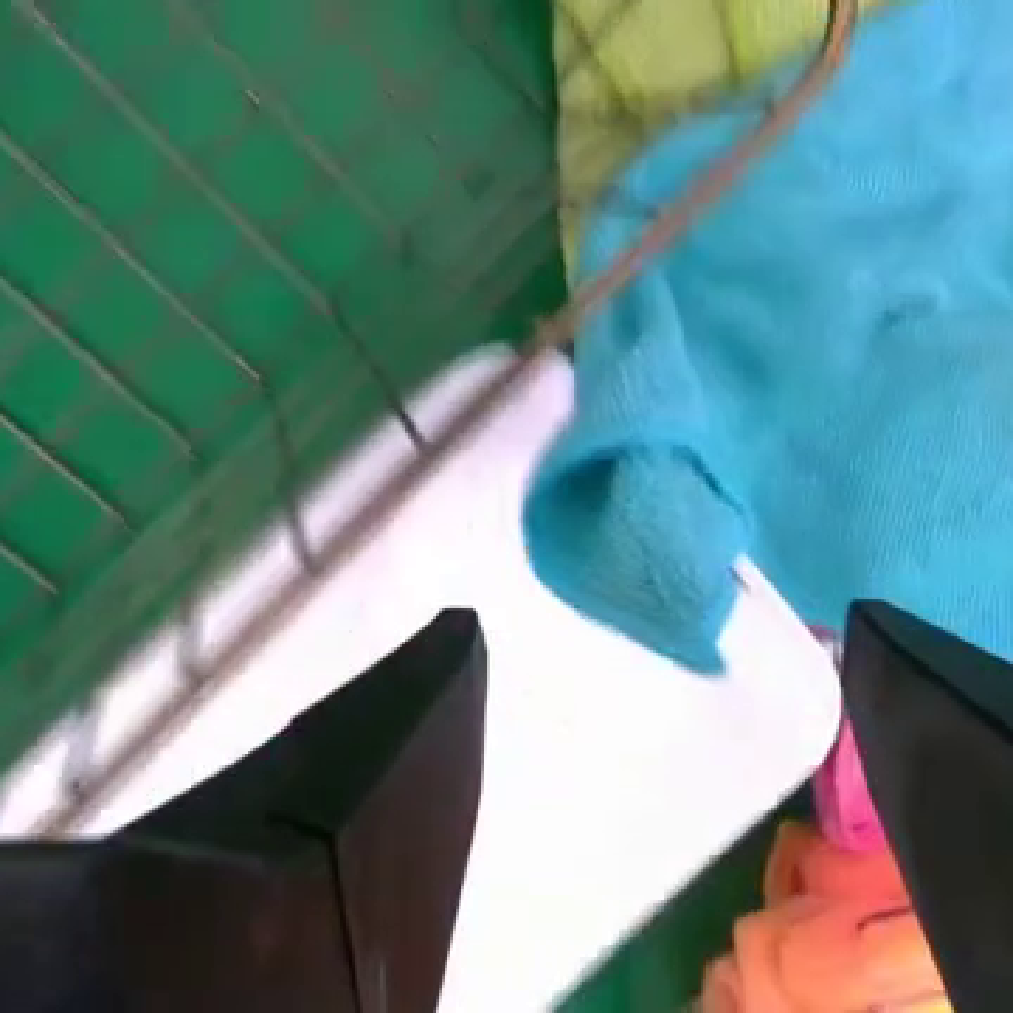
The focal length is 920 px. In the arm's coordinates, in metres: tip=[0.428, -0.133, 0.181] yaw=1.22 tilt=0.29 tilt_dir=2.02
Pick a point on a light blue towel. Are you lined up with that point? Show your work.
Light blue towel: pixel (834, 423)
Where the gripper would land: (546, 543)
Offset right in the picture ≈ 0.096 m
Offset up in the picture ≈ 0.019 m
Picture right, in the arm's axes = (cos(yaw), sin(yaw)) = (cos(1.22), sin(1.22)) = (0.344, 0.939)
Picture up, in the arm's axes = (-sin(yaw), cos(yaw)) = (-0.939, 0.344)
Move = offset right × picture right + offset up × picture up = 0.096 × (0.344, 0.939) + 0.019 × (-0.939, 0.344) = (0.015, 0.097) m
Goal = tip + move = (0.428, -0.133) + (0.015, 0.097) = (0.443, -0.036) m
Distance to move = √(0.015² + 0.097²) = 0.098 m
Lined up (within 0.02 m)? 0.098 ≥ 0.02, so no
